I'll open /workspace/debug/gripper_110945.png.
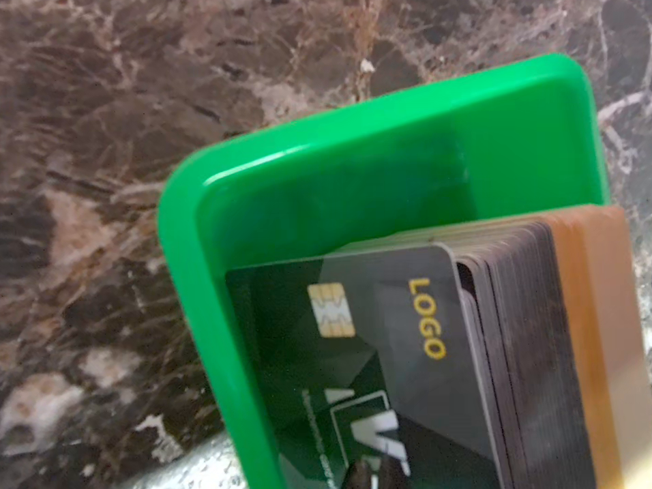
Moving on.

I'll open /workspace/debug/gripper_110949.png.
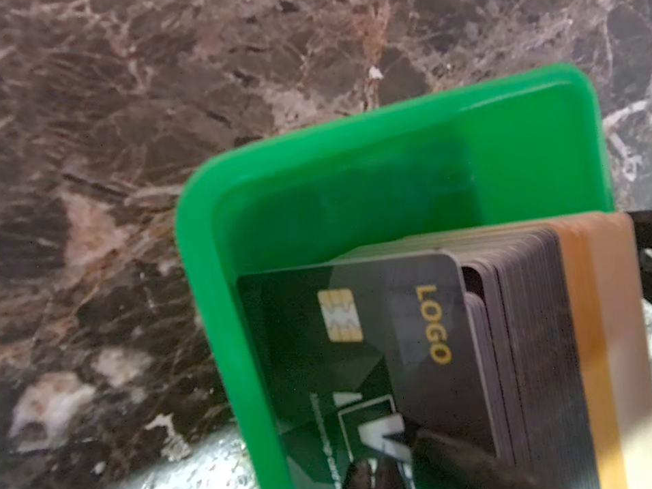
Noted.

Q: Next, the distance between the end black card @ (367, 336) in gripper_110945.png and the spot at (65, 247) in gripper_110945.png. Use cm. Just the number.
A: 6.6
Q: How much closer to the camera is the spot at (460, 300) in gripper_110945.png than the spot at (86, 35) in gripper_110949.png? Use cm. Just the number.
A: 2.2
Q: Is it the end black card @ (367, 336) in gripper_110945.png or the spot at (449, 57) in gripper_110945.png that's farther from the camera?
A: spot at (449, 57) in gripper_110945.png
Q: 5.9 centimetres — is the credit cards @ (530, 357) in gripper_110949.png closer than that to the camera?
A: Nope.
